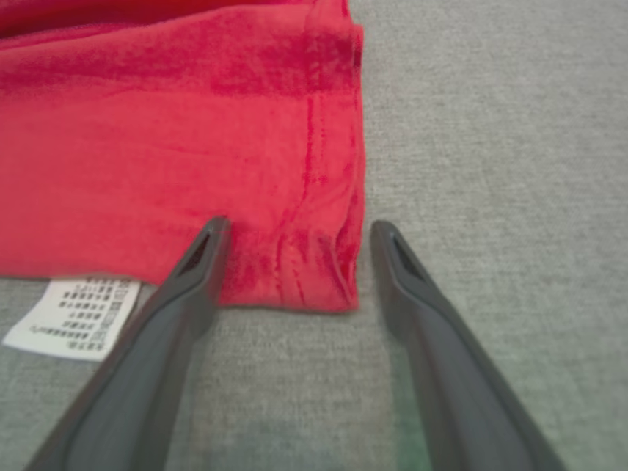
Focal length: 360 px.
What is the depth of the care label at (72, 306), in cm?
9.2
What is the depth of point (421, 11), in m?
0.17
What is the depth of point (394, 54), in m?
0.15
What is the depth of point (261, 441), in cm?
7.7
